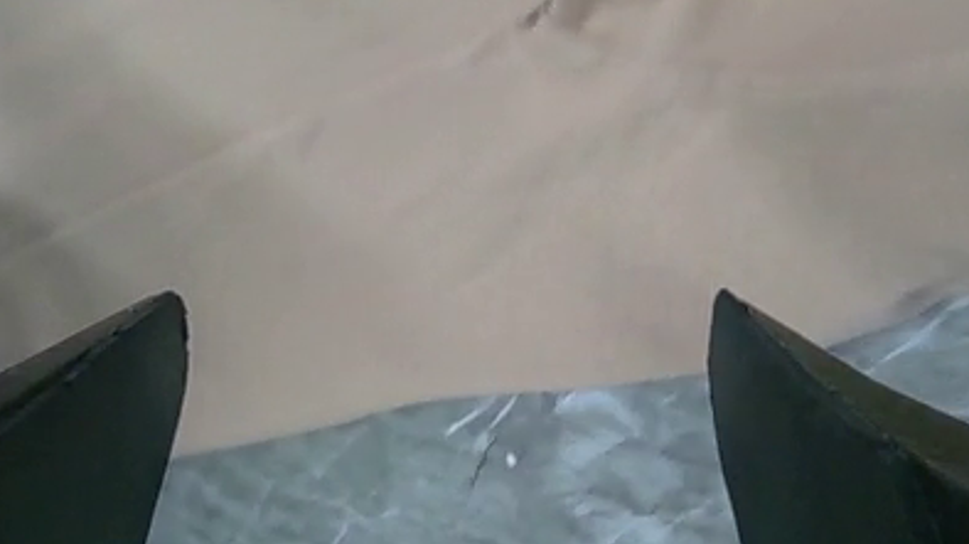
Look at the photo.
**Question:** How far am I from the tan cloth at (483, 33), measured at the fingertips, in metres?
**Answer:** Approximately 0.141m.

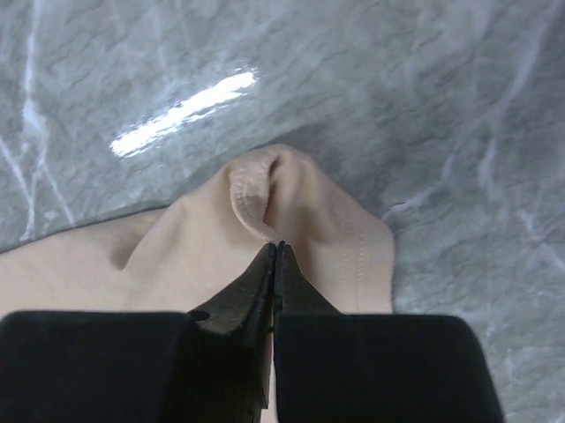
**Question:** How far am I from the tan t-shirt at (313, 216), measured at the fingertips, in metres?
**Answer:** Approximately 0.027m.

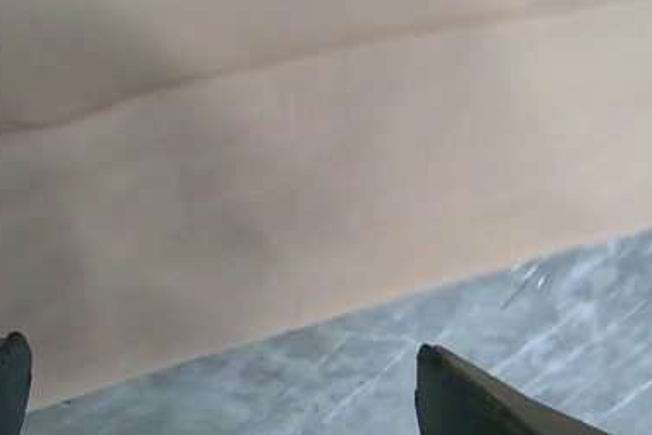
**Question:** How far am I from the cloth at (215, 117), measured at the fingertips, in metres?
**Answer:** Approximately 0.078m.

